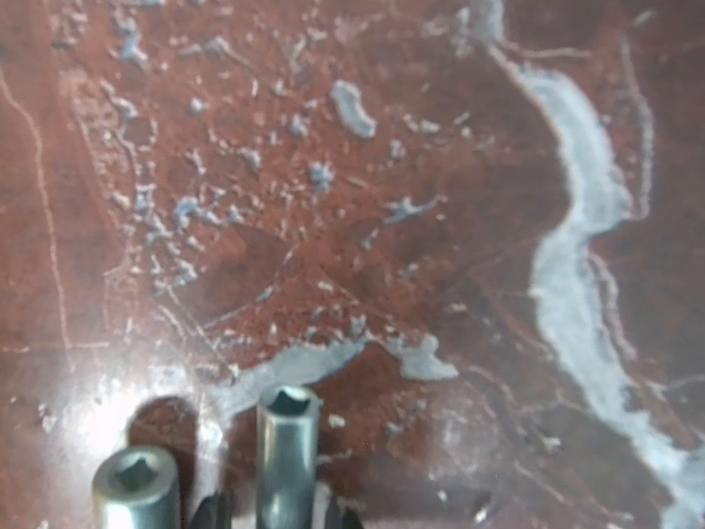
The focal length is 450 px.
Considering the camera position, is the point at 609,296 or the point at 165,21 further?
the point at 609,296

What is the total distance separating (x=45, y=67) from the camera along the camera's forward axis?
7.2cm

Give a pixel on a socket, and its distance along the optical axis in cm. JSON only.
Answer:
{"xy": [286, 507], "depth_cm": 8.7}

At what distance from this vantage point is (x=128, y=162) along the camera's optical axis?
77 mm

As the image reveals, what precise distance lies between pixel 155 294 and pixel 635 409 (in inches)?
3.83

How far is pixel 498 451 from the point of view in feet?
0.327

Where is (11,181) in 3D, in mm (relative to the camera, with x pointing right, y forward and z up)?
(-66, 76, 15)

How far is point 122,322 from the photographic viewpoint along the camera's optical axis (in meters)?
0.085

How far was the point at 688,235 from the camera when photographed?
3.56 inches

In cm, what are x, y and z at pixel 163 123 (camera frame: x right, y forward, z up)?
(-3.5, 7.6, 2.4)

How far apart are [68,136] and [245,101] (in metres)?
0.034

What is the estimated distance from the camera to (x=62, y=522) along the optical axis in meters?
0.097

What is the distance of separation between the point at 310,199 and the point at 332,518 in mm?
57

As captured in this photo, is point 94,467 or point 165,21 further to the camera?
point 94,467

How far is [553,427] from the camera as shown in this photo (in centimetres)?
9.9

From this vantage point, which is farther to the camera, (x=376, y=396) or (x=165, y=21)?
(x=376, y=396)

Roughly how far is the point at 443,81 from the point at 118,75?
57mm

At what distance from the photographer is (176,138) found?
0.253ft
